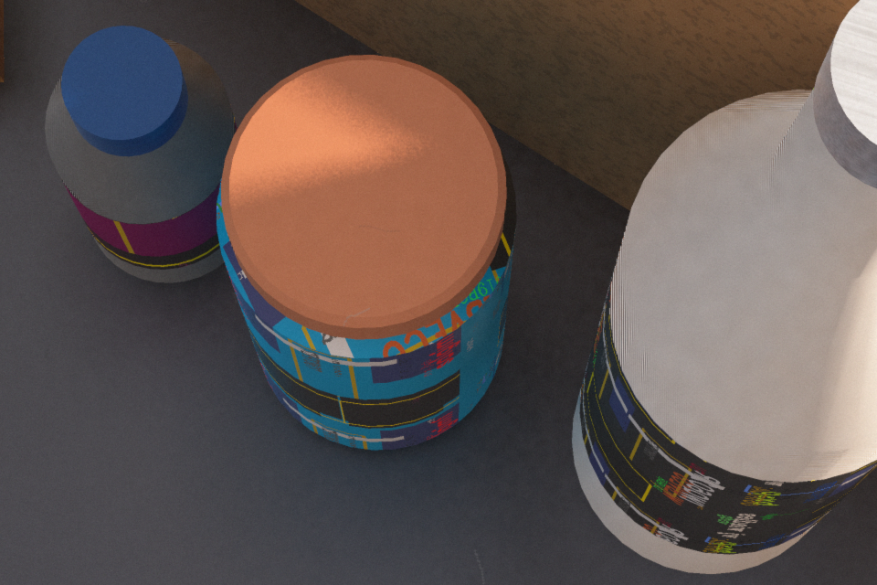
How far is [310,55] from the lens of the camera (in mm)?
663

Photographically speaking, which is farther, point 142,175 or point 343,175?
point 142,175

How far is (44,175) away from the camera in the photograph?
0.654 m

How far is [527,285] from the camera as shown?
2.117 ft

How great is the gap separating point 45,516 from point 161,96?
0.141m

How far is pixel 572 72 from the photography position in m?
0.579

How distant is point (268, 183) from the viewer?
0.506m

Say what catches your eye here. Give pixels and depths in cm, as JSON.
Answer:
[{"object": "bottle", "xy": [142, 150], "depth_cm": 56.0}]

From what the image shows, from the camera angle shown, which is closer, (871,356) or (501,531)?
(871,356)

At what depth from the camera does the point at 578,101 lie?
1.952 ft

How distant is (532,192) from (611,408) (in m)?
0.144

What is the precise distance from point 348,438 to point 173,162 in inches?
3.79

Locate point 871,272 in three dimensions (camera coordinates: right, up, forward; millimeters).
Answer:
(77, 3, 398)

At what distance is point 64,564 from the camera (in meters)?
0.625

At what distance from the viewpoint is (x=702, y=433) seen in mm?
460

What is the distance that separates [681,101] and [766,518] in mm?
104

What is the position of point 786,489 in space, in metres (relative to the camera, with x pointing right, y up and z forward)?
(0.076, -0.043, 0.487)
